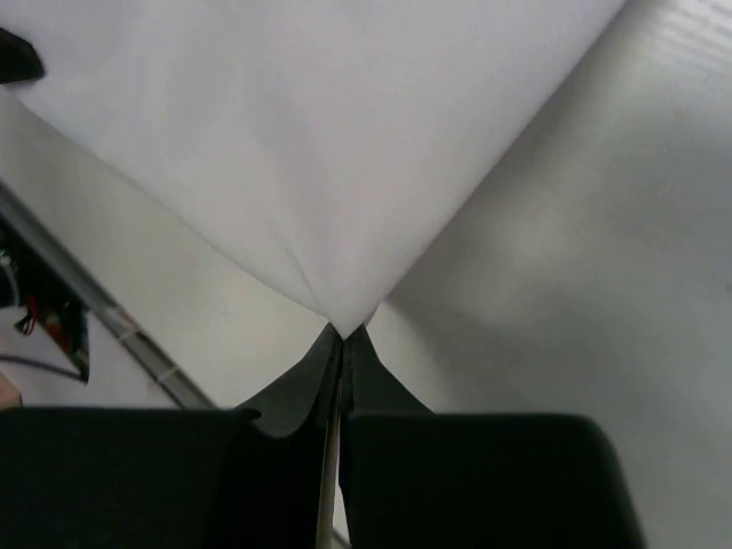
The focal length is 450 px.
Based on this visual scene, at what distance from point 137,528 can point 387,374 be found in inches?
2.82

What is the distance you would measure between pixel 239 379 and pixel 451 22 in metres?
0.234

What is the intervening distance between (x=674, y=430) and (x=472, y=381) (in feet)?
0.233

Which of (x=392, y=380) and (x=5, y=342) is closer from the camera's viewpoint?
(x=392, y=380)

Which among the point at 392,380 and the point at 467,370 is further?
the point at 467,370

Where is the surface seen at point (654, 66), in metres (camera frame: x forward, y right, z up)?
(0.122, 0.079, 0.059)

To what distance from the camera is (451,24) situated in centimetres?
13.7

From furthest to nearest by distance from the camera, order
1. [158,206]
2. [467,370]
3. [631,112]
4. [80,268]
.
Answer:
[80,268] > [158,206] > [467,370] > [631,112]

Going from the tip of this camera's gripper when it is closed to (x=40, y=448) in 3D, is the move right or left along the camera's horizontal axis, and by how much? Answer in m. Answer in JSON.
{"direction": "left", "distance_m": 0.017}

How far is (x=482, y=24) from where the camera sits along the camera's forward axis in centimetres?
13.4

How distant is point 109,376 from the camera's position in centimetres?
40.1

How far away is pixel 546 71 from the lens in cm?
13.2

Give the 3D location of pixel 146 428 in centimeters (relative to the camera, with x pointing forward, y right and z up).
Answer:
(3.3, -1.6, -1.1)

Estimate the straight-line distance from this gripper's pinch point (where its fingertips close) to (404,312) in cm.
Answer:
5.2

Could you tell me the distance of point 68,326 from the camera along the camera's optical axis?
423 millimetres

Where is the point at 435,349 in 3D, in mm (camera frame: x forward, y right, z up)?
(193, 30, -29)

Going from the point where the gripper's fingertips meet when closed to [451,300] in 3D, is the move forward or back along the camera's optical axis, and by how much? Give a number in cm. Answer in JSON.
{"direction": "forward", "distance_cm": 3.2}

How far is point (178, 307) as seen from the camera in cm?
30.1

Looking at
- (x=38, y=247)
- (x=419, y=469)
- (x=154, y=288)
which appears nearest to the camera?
(x=419, y=469)

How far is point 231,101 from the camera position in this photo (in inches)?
6.86

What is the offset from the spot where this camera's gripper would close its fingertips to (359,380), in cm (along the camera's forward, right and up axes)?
(-5.6, 0.5, -0.4)

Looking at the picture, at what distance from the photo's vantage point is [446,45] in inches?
5.47

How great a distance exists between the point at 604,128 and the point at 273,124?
0.113m

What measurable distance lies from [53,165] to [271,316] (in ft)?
0.777

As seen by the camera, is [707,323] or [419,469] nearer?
[419,469]

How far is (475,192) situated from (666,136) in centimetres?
5.9

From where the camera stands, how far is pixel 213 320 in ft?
0.924
